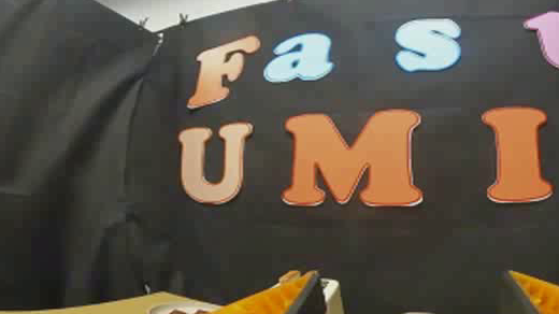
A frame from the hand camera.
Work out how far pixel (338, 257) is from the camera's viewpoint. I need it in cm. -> 85.1
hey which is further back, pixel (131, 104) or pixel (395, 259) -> pixel (131, 104)
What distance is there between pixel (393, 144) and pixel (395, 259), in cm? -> 32.8
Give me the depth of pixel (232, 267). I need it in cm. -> 98.9
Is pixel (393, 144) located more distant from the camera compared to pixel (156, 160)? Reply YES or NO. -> NO
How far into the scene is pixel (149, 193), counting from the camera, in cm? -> 112.5
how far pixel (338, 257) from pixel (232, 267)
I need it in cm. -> 33.0
